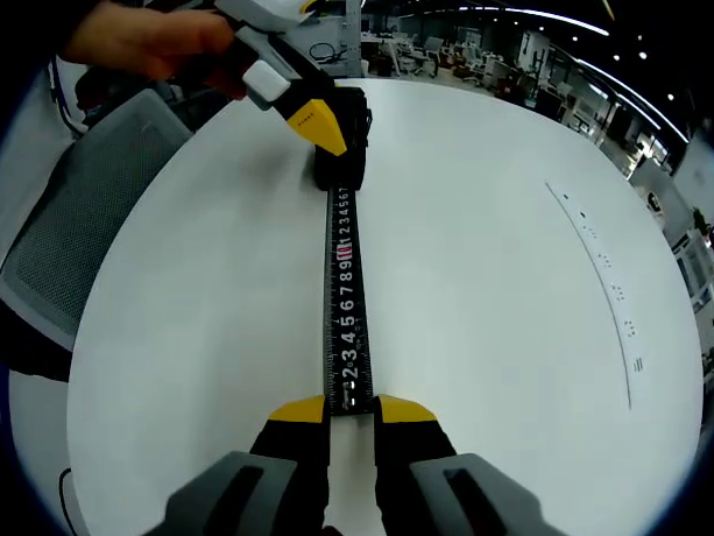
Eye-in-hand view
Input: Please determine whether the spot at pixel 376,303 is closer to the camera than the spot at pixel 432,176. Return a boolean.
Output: true
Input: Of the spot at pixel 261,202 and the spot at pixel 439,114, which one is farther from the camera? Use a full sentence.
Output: In terms of distance to the camera, between the spot at pixel 439,114 and the spot at pixel 261,202 the larger belongs to the spot at pixel 439,114.
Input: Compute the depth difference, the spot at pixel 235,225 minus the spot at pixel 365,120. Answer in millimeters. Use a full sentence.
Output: The spot at pixel 235,225 is farther from the camera than the spot at pixel 365,120 by 27 millimeters.
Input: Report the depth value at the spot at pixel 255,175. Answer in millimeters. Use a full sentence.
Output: The z-distance from the camera to the spot at pixel 255,175 is 239 millimeters.
